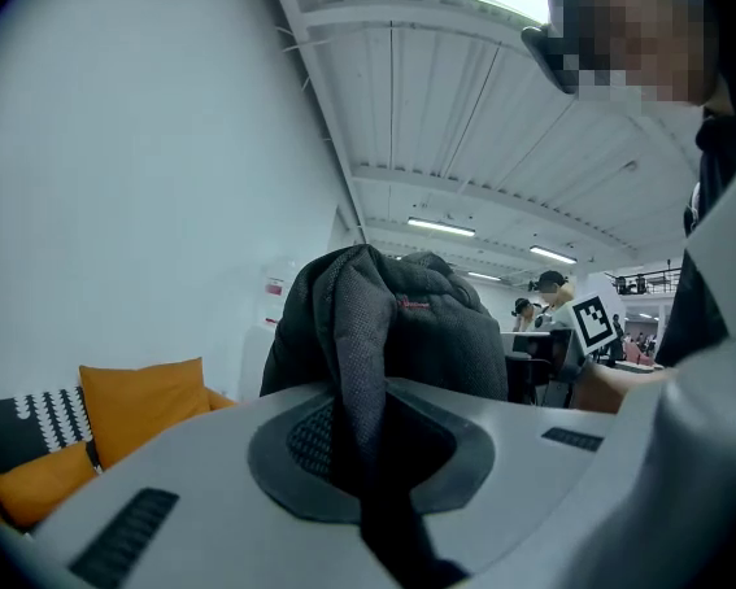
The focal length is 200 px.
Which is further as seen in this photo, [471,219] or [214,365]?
[471,219]

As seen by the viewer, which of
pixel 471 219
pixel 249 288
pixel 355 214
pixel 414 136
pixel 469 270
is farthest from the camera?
pixel 469 270

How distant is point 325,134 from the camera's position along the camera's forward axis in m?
1.701

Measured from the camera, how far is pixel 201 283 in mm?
834

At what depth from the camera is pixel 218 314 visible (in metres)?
0.987

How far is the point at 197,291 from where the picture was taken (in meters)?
0.815

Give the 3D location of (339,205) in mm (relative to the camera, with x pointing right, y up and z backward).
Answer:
(-437, 1357, -2792)

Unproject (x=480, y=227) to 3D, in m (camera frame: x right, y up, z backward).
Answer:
(2.201, 1.273, -3.373)

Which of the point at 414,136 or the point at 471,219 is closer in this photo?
the point at 414,136

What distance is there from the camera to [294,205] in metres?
1.569

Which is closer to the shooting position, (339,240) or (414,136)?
(414,136)

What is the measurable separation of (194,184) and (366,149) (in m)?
2.024

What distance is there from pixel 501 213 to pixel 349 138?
2585 millimetres

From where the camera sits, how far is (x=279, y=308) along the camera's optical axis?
46.86 inches

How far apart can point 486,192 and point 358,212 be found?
2.116 m

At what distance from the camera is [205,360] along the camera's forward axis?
91.5 cm

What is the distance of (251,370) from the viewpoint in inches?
46.81

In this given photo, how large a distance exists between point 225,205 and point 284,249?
744mm

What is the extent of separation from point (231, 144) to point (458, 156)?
2.189 meters

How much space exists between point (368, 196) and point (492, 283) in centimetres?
366.5

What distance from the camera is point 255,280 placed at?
128.3cm

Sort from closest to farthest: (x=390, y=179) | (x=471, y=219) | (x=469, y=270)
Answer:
(x=390, y=179), (x=471, y=219), (x=469, y=270)

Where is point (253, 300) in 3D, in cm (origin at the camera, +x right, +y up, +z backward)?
(-83.0, -5.1, -131.1)
